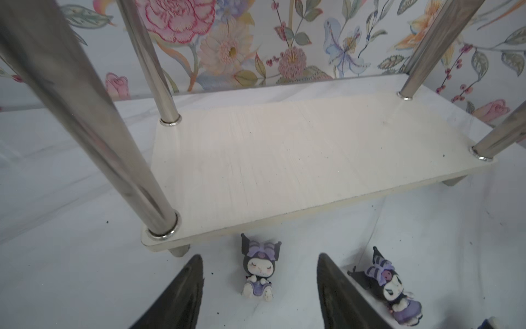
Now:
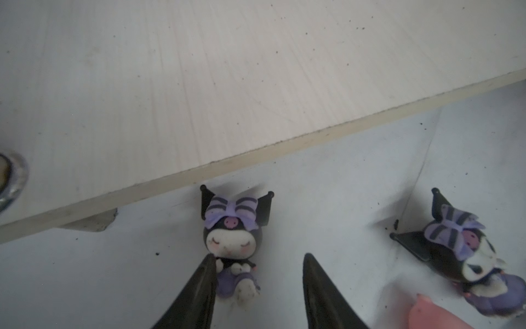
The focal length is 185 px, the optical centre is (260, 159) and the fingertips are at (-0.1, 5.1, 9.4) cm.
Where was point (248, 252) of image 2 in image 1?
[270, 273]
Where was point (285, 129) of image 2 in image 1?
[288, 207]
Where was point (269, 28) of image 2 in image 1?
[281, 155]
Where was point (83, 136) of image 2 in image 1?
[201, 204]
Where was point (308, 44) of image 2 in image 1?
[300, 165]
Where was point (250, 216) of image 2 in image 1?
[272, 252]
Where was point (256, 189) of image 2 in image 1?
[272, 239]
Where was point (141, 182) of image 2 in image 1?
[226, 226]
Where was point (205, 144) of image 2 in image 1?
[253, 212]
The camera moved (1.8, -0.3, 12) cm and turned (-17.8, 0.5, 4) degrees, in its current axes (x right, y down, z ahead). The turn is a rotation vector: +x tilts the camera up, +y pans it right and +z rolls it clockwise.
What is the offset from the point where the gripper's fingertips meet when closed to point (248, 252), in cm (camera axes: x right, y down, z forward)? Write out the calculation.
In image 1: (270, 273)
Lens distortion: small, but non-square pixels can throw off triangulation
Estimated depth: about 10.4 cm
Right of the camera: about -0.7 cm
Down from the camera: about 4.9 cm
Offset = (right, down, depth) - fingertips = (-0.7, 4.9, 10.4) - (-0.1, 5.1, 9.4) = (-0.6, -0.2, 1.0) cm
Would closing now pinch that exact spot? maybe
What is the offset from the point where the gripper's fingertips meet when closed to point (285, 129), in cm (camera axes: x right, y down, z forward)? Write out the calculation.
In image 1: (288, 207)
Lens distortion: small, but non-square pixels can throw off triangulation
Estimated depth: about 9.3 cm
Right of the camera = (x - centre x) * depth / focal length = (285 - 260) * 9.3 / 185 = 1.3 cm
Down from the camera = (y - centre y) * depth / focal length = (129 - 159) * 9.3 / 185 = -1.5 cm
Offset = (right, down, depth) - fingertips = (1.3, -1.5, 9.3) - (-0.1, 5.1, 9.4) = (1.4, -6.6, -0.1) cm
Would closing now pinch that exact spot? no
